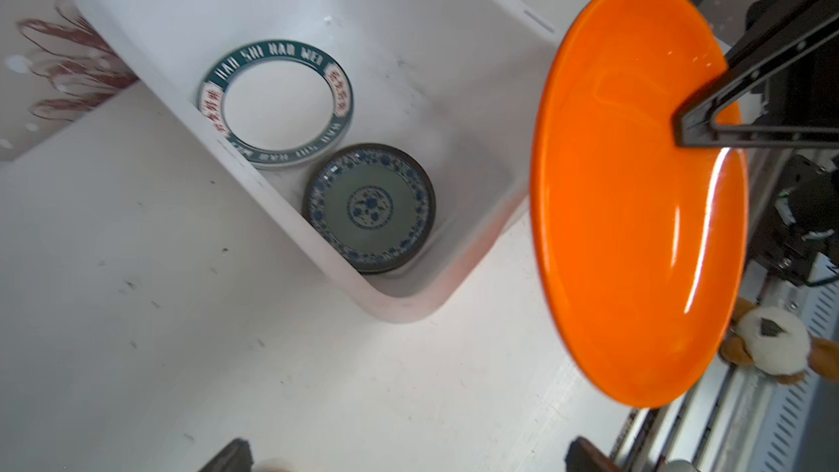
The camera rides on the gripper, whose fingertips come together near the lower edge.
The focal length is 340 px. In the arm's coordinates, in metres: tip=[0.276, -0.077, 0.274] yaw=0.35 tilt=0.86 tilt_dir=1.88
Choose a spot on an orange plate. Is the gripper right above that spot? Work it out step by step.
Orange plate: at (638, 209)
Going straight down, the gripper lands at: (390, 422)
Error right in the picture ≈ 0.111 m
Error up in the picture ≈ 0.091 m
Picture right, in the arm's axes = (cos(yaw), sin(yaw)) = (cos(0.35), sin(0.35)) = (0.939, 0.343)
Picture up, in the arm's axes = (-sin(yaw), cos(yaw)) = (-0.343, 0.939)
Move = error right * picture right + error up * picture up = 0.111 * (0.939, 0.343) + 0.091 * (-0.343, 0.939) = (0.073, 0.124) m
Target = tip + move = (0.276, -0.077) + (0.073, 0.124) = (0.349, 0.047) m
Distance to move = sqrt(0.073^2 + 0.124^2) = 0.144 m
Lined up (within 0.02 m)? 0.144 >= 0.02, so no
